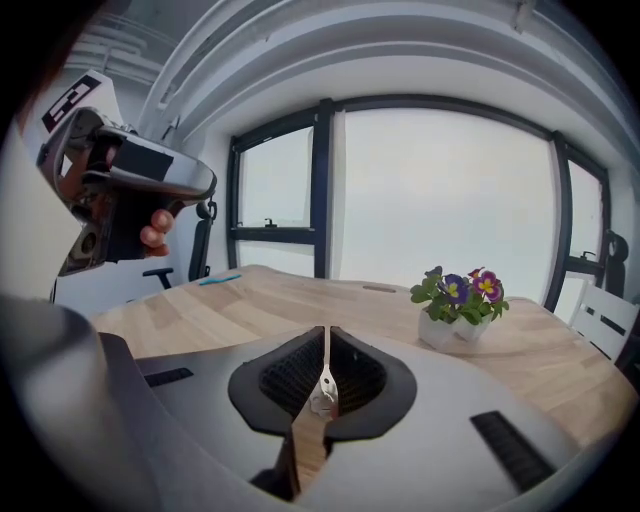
How far off is the surface at <258, 214> from the surface at <416, 209> (inches)? Roughly is fine.
Answer:
44
Give me the range from the camera to the surface at <257, 270>. (in inches) Roughly is fine.
Answer:
27
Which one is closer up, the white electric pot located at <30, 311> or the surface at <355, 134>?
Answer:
White electric pot not found
